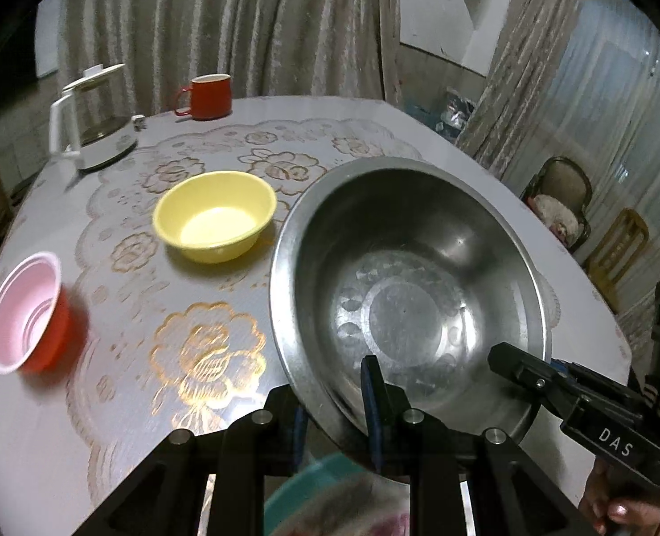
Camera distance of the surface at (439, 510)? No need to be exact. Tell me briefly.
Close to 4cm.

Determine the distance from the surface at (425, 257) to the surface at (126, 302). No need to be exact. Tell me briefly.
About 25cm.

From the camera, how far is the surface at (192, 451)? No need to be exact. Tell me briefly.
Maybe 6cm.

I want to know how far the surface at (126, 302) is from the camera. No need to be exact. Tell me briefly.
I'd estimate 19cm.

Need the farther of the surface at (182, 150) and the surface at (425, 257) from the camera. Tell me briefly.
The surface at (182, 150) is farther.

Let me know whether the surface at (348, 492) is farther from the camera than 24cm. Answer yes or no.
no

